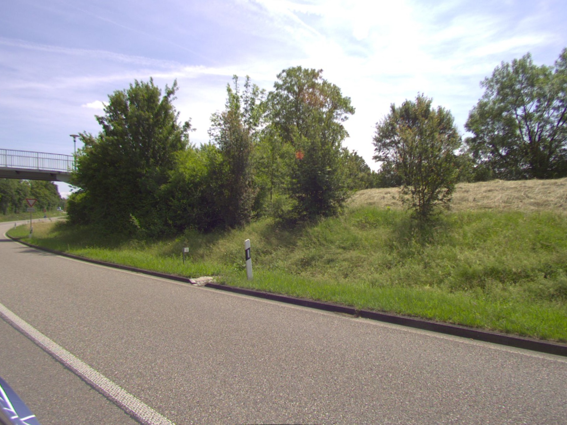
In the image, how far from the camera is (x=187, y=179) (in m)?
18.0

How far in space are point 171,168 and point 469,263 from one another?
17.1 m

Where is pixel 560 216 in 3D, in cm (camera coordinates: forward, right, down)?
(864, 669, 9)

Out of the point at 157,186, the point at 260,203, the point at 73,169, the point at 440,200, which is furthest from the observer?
the point at 73,169

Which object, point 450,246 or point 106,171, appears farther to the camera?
point 106,171

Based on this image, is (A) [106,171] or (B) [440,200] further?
(A) [106,171]

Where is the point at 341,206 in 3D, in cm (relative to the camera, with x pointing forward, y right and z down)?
(1473, 240, -24)

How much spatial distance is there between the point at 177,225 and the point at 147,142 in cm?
595

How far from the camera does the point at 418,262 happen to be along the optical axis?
8.23m

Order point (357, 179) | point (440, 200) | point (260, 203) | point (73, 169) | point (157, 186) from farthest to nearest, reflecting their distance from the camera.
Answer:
point (73, 169), point (157, 186), point (260, 203), point (357, 179), point (440, 200)

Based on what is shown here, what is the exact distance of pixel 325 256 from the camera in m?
9.84

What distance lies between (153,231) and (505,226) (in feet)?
50.1

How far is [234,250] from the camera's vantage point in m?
11.4

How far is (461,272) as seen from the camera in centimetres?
734

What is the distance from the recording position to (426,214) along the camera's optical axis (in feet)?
35.2

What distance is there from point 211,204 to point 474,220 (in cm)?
1124

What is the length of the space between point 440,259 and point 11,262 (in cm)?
1369

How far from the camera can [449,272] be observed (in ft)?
24.9

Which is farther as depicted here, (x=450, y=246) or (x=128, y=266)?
(x=128, y=266)

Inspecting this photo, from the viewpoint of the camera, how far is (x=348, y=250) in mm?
9612

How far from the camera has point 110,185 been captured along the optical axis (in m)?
21.6

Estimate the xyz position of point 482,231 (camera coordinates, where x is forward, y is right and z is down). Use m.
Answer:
(8.90, 4.96, 0.46)

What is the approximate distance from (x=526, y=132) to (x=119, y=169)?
31.0 meters
